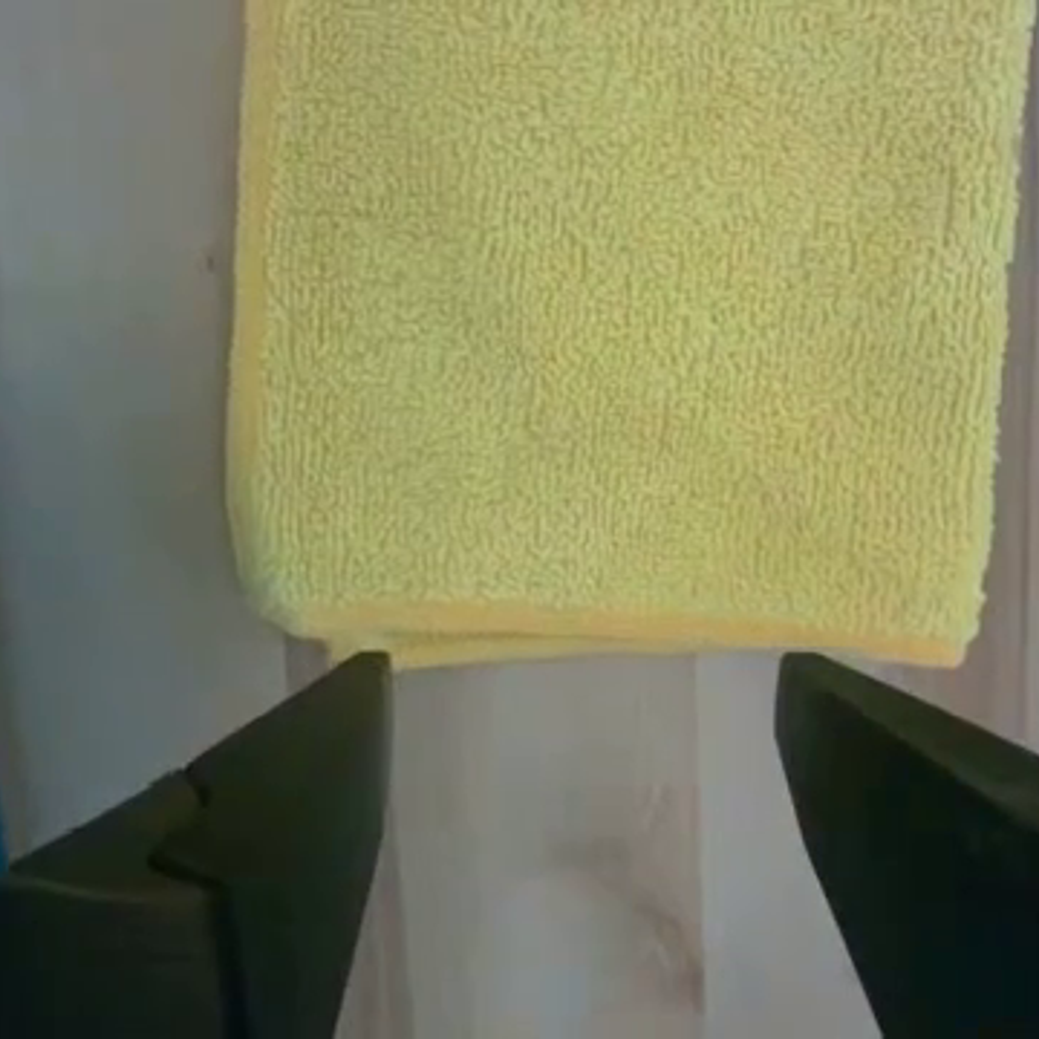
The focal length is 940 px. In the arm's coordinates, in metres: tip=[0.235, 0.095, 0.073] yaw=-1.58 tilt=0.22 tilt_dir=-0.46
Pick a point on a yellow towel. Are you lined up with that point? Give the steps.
Yellow towel: at (624, 220)
Spot straight below the gripper: (510, 555)
Gap right in the image ≈ 0.021 m
Gap up in the image ≈ 0.064 m
Image right, in the arm's axes = (cos(yaw), sin(yaw)) = (cos(-1.58), sin(-1.58)) = (-0.009, -1.000)
Image up, in the arm's axes = (-sin(yaw), cos(yaw)) = (1.000, -0.009)
Move = gap right × image right + gap up × image up = 0.021 × (-0.009, -1.000) + 0.064 × (1.000, -0.009) = (0.064, -0.022) m
Target = tip + move = (0.235, 0.095) + (0.064, -0.022) = (0.299, 0.073) m
Distance to move = √(0.064² + (-0.022)²) = 0.068 m
Lined up (within 0.02 m)? 0.068 ≥ 0.02, so no
